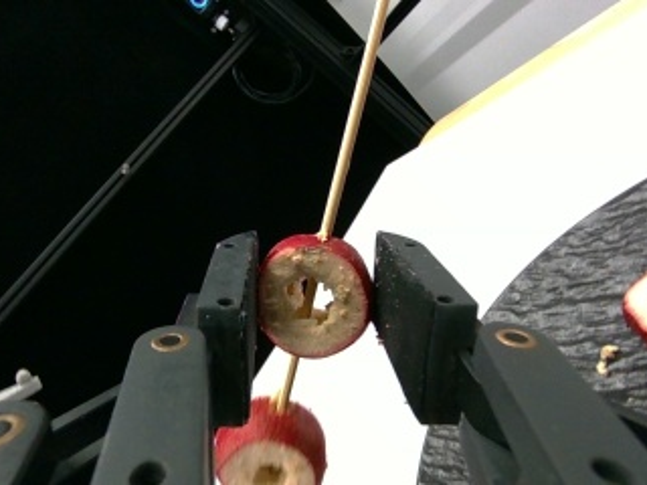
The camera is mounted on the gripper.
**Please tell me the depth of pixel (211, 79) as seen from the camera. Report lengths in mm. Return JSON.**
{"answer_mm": 1305}

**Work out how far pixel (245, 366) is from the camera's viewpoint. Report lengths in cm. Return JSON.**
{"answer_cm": 7.6}

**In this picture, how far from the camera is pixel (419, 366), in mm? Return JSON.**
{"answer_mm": 80}

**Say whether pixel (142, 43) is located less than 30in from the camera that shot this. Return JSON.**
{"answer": false}

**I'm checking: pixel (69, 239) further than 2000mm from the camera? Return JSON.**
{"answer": false}

